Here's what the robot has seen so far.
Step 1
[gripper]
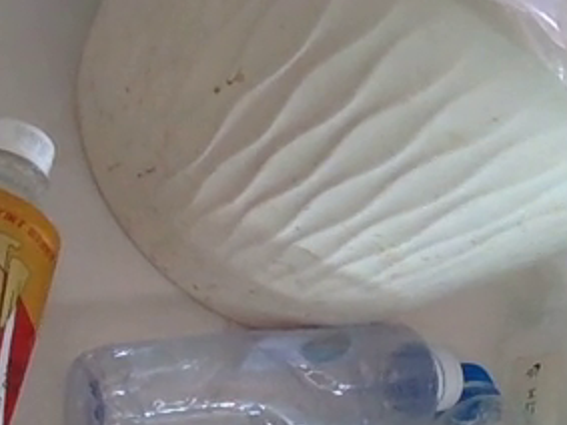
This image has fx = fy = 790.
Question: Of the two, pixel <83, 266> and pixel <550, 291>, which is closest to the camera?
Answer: Pixel <83, 266> is closer to the camera.

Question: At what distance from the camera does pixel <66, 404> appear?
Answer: 29.4 cm or so.

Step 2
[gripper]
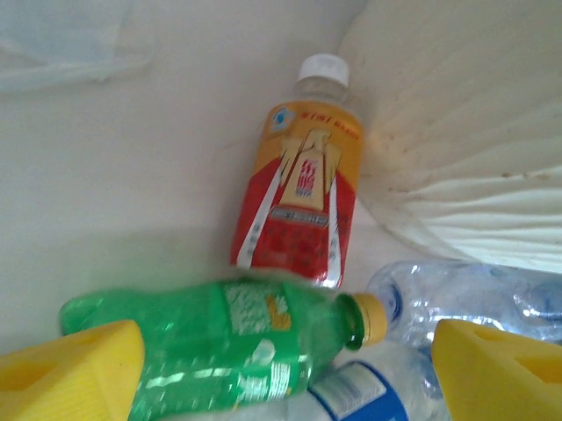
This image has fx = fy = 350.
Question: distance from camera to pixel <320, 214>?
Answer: That's 16.6 cm.

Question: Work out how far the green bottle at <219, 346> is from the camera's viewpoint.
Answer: 14.5 cm, roughly.

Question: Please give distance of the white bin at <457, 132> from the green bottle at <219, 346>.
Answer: Around 13.6 cm, point to point.

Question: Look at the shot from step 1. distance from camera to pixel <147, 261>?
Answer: Approximately 35.4 cm.

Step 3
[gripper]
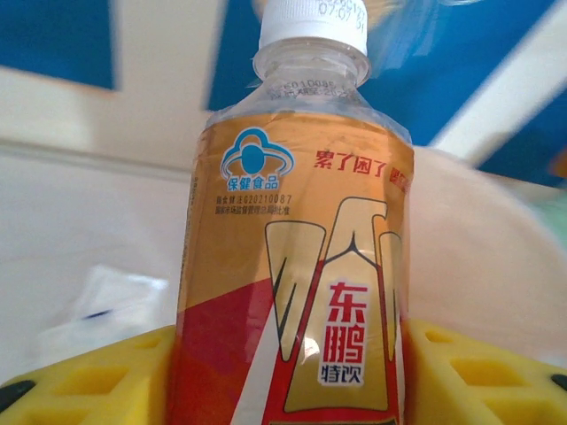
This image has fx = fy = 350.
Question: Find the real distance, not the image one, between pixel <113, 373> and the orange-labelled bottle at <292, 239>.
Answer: Close to 4.6 cm.

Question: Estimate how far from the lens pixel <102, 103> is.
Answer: Close to 52.3 cm.

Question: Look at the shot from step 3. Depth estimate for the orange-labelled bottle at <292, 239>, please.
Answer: Approximately 7.1 cm.

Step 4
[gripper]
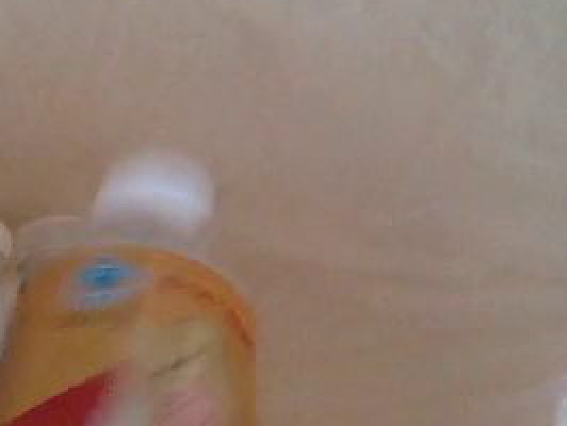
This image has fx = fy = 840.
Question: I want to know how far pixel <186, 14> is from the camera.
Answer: 27.5 cm or so.

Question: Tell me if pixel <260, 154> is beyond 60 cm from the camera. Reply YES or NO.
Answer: NO.

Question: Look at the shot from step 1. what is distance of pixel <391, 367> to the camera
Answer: 35.7 cm.

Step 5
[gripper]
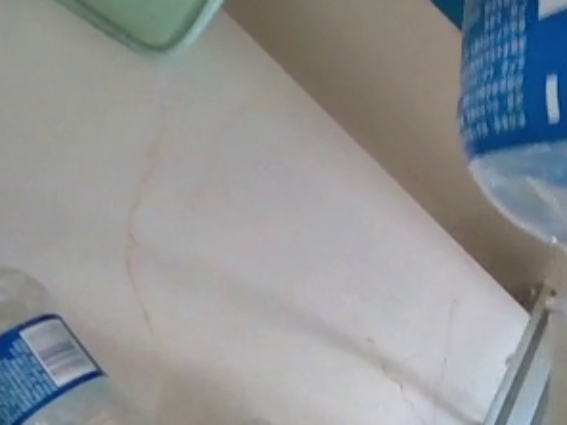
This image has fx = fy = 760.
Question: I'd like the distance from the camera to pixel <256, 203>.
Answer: About 59.4 cm from the camera.

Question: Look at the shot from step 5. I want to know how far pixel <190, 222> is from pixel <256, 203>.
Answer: ~6.6 cm

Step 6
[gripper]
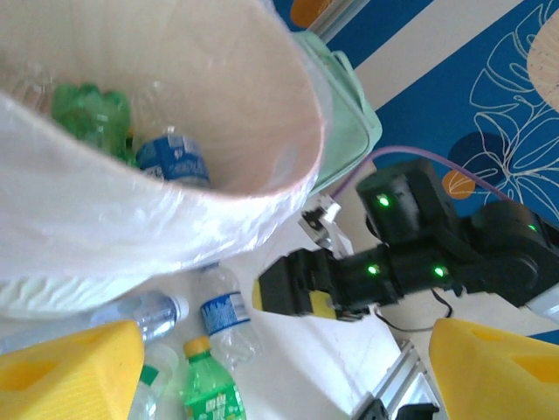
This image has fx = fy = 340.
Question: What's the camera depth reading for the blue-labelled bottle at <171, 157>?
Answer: Its depth is about 30.7 cm.

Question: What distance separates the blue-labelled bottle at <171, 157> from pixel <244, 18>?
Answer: They're about 14.4 cm apart.

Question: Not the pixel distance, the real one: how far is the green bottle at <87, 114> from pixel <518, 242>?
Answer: Estimated: 36.8 cm.

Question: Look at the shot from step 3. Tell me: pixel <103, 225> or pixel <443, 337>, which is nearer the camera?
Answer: Pixel <443, 337>, it seems.

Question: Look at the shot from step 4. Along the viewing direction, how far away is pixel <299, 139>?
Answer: It's 28.8 cm away.

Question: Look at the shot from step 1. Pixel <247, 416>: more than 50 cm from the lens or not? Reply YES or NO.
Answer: NO.

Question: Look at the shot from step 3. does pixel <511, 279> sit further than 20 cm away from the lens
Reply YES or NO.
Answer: YES.

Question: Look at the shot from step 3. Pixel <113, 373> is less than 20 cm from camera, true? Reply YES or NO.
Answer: YES.

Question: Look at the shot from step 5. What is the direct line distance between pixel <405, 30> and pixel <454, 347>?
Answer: Best guess: 30.2 cm.

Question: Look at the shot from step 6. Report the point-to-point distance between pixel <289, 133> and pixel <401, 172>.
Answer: It comes to 10.4 cm.

